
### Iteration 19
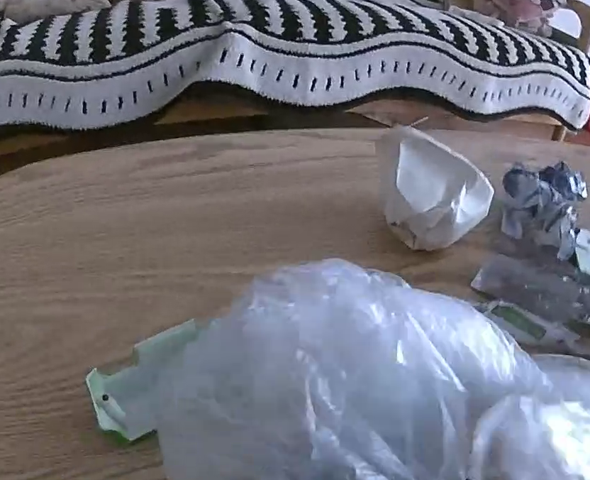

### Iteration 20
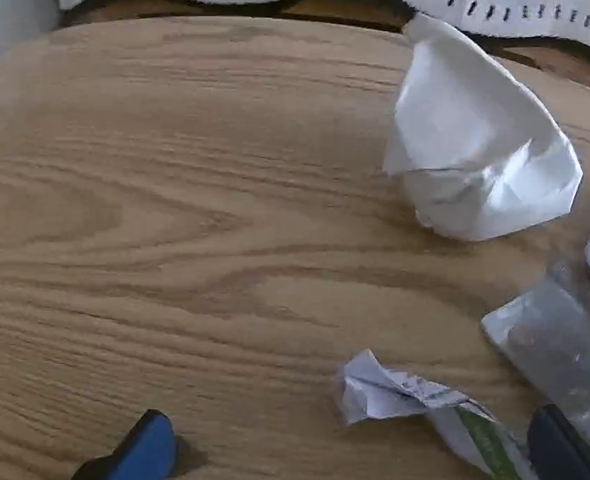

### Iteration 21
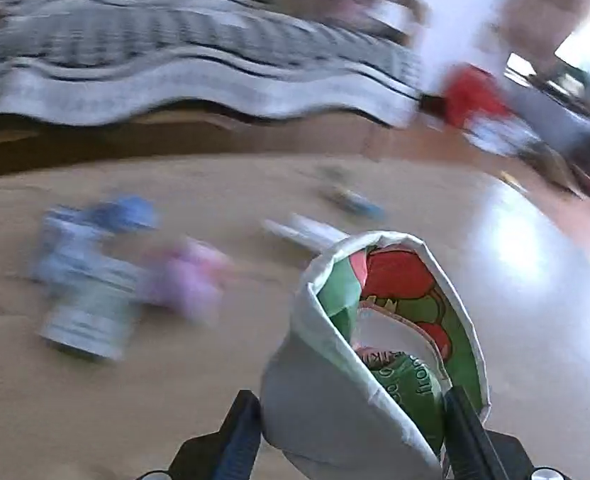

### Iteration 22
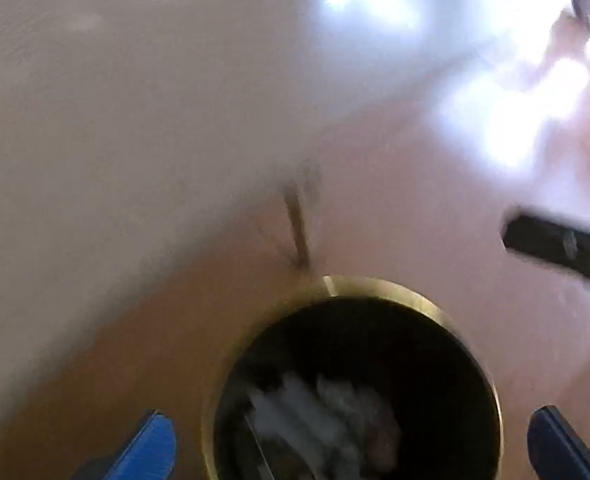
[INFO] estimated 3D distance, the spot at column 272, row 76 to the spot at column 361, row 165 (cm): 68.9
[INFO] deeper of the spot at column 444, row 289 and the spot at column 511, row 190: spot at column 511, row 190
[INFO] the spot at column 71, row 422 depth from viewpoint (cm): 53.6
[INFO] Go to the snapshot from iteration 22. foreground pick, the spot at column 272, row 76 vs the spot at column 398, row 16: spot at column 272, row 76
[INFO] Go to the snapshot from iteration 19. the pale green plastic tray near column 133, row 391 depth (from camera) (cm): 15.8
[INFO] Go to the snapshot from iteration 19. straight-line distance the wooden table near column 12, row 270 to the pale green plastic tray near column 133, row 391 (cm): 14.5
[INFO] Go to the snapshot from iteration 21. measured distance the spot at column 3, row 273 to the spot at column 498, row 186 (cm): 74.0
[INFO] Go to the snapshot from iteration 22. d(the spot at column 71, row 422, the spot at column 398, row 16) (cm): 63.0
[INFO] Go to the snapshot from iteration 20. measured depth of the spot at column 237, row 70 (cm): 23.7
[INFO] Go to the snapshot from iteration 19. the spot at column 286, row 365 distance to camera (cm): 7.5
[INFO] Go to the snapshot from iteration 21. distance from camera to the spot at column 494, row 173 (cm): 195.8
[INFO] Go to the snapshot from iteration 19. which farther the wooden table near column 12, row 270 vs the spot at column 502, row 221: spot at column 502, row 221
